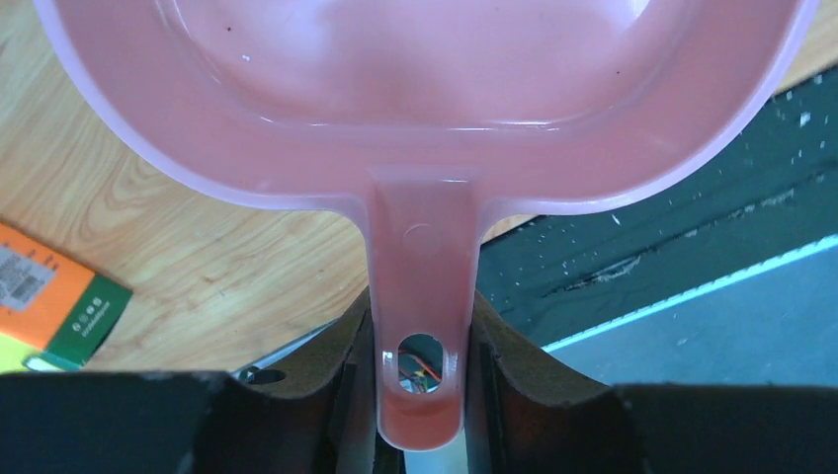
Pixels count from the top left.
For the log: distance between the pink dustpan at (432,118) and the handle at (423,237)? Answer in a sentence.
Measured point to point, the pink dustpan at (432,118) and the handle at (423,237) are 3.7 cm apart.
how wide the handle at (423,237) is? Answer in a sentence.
In reality, the handle at (423,237) is 2.6 cm wide.
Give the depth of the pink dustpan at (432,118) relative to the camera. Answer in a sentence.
The pink dustpan at (432,118) appears at a camera distance of 11.9 cm.
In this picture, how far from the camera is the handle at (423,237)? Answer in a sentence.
The handle at (423,237) sits 10.3 cm from the camera.
